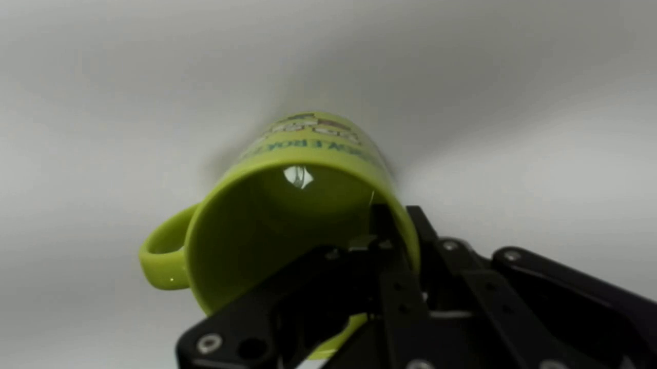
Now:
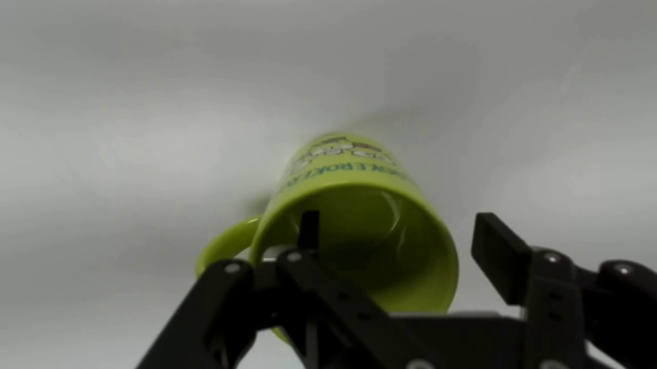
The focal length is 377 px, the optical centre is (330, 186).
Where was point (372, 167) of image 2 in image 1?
moved
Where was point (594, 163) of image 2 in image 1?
out of view
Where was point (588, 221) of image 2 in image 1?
out of view
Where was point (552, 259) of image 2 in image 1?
on the gripper
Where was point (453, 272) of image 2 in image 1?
moved
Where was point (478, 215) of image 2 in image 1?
on the gripper
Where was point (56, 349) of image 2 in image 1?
out of view
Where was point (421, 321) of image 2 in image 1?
on the gripper
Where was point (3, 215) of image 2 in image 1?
out of view
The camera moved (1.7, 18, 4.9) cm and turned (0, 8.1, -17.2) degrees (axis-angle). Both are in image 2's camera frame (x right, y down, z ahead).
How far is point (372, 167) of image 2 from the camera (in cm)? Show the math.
In image 1: it moved, so can't triangulate
Depth ≈ 16.4 cm
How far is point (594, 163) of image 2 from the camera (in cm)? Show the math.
In image 1: out of view, so can't triangulate
Depth ≈ 23.3 cm
